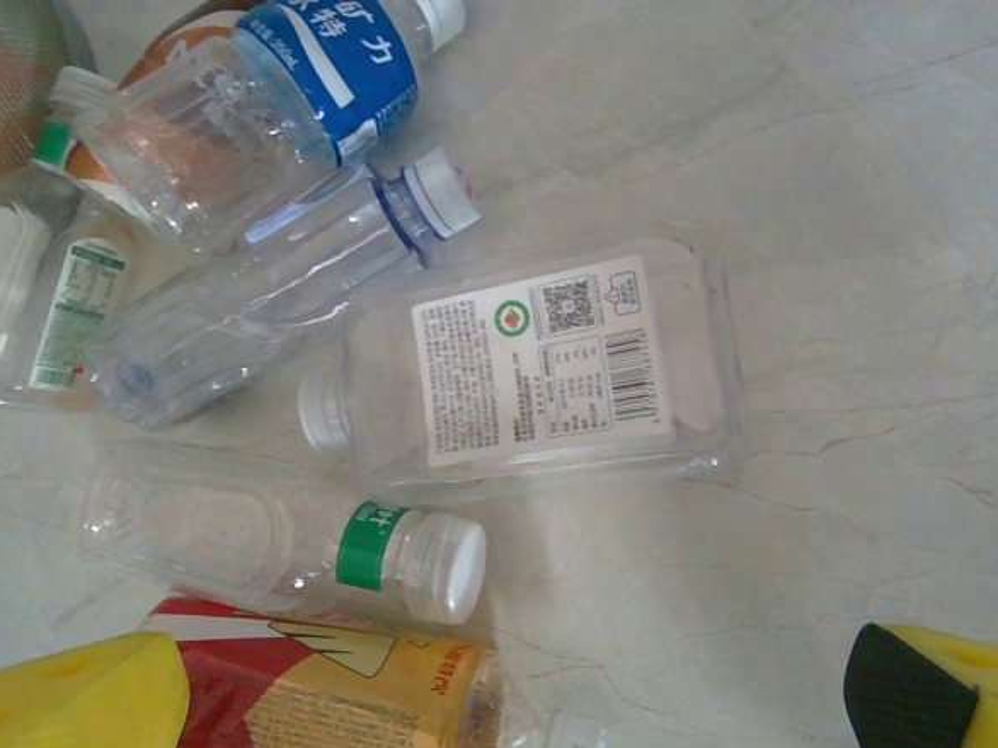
If the image is given a quarter turn counterclockwise, would the flat white-labelled bottle at (539, 367) end up above or below the blue-labelled bottle at (322, 65)?
=> above
If you removed whichever of the blue-labelled bottle at (322, 65) or the flat white-labelled bottle at (539, 367) is further right in the image, which would remain?
=> the blue-labelled bottle
Measuring in pixels up from the bottom edge of the photo, is the blue-labelled bottle at (322, 65) at a lesser height than the flat white-labelled bottle at (539, 367)?
=> no
